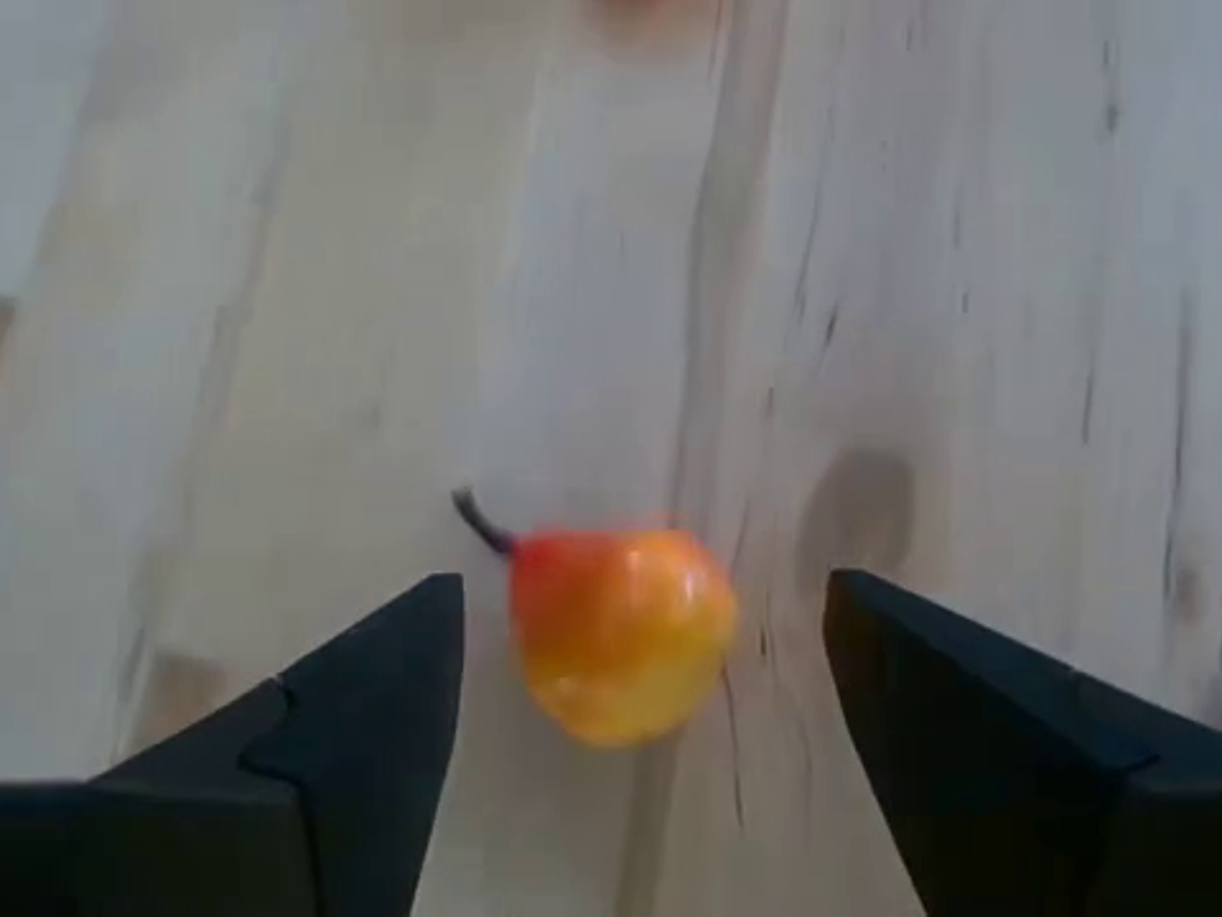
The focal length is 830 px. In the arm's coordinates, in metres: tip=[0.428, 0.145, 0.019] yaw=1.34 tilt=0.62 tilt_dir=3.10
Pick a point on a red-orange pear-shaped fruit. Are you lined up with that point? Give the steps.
Red-orange pear-shaped fruit: at (619, 594)
Where the gripper would land if it went straight down: (661, 599)
Error right in the picture ≈ -0.005 m
Error up in the picture ≈ 0.001 m
Picture right, in the arm's axes = (cos(yaw), sin(yaw)) = (cos(1.34), sin(1.34)) = (0.229, 0.973)
Picture up, in the arm's axes = (-sin(yaw), cos(yaw)) = (-0.973, 0.229)
Move = error right × picture right + error up × picture up = -0.005 × (0.229, 0.973) + 0.001 × (-0.973, 0.229) = (-0.002, -0.005) m
Goal = tip + move = (0.428, 0.145) + (-0.002, -0.005) = (0.426, 0.140) m
Distance to move = √((-0.002)² + (-0.005)²) = 0.005 m
Lined up (within 0.02 m)? 0.005 < 0.02, so yes
